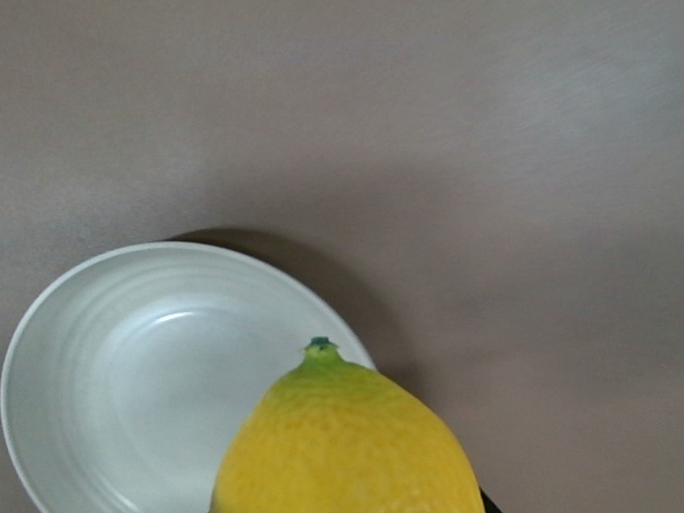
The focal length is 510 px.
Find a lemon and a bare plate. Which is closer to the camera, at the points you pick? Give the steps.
Lemon: at (345, 493), depth ≈ 10.2 cm
Bare plate: at (117, 377), depth ≈ 25.5 cm
Compare the depths: 10.2 < 25.5
Answer: lemon
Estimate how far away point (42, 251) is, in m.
0.251
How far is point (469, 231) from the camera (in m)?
0.239
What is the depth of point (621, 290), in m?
0.243
